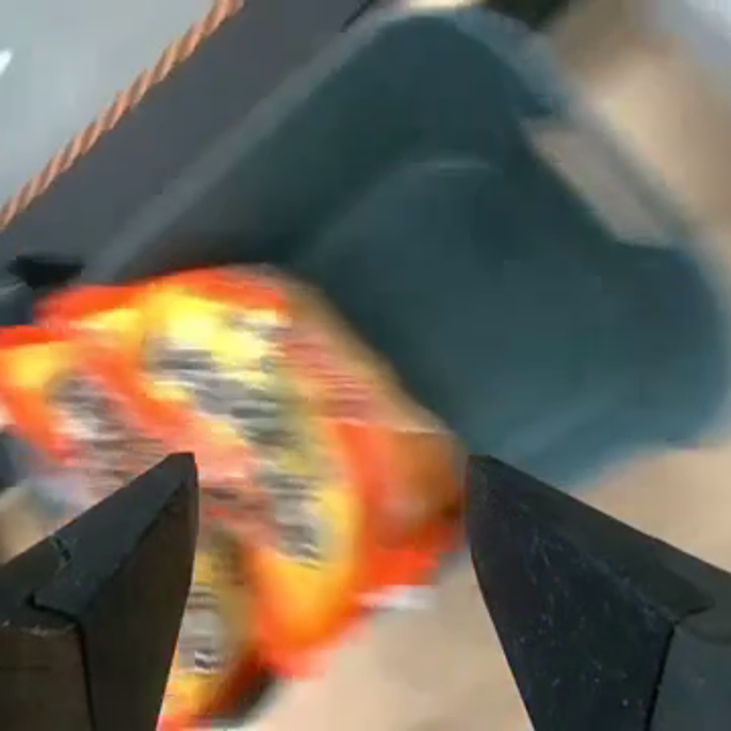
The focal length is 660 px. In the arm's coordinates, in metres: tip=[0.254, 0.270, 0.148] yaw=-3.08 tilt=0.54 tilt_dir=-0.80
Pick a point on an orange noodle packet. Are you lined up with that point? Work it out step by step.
Orange noodle packet: pixel (234, 468)
Spot straight below the gripper: (431, 449)
Offset right in the picture ≈ -0.044 m
Offset up in the picture ≈ -0.003 m
Picture right, in the arm's axes = (cos(yaw), sin(yaw)) = (cos(-3.08), sin(-3.08)) = (-0.998, -0.062)
Picture up, in the arm's axes = (-sin(yaw), cos(yaw)) = (0.062, -0.998)
Move = offset right × picture right + offset up × picture up = -0.044 × (-0.998, -0.062) + (-0.003) × (0.062, -0.998) = (0.044, 0.006) m
New position = tip + move = (0.254, 0.270) + (0.044, 0.006) = (0.298, 0.276) m
Length of the move = √(0.044² + 0.006²) = 0.044 m
Lined up (within 0.02 m)? 0.044 ≥ 0.02, so no
